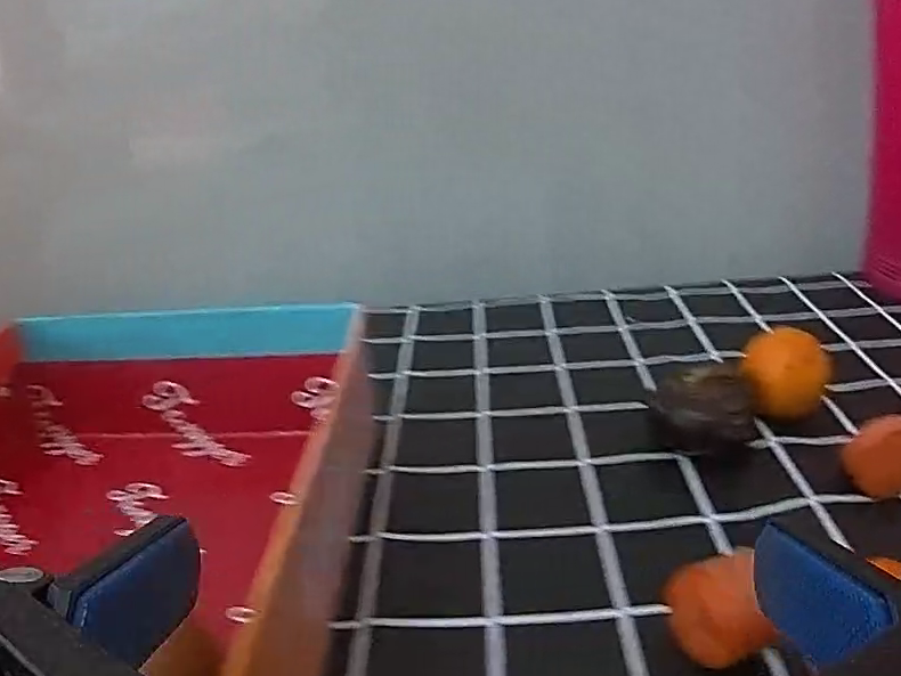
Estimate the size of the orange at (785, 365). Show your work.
Physical span ≈ 3.9 cm
Edges: (770, 329), (807, 416)
Span in the image = √((807 - 770)² + (416 - 329)²) = 95 px
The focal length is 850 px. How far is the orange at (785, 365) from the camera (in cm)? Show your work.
Distance from the camera = focal length × physical span / span in the image = 850 × 3.9 / 95 = 34.9 cm
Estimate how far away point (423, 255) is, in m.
0.535
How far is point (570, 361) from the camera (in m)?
0.421
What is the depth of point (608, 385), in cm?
39.1
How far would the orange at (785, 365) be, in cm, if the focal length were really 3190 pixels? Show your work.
Distance from the camera = focal length × physical span / span in the image = 3190 × 3.9 / 95 = 131.0 cm
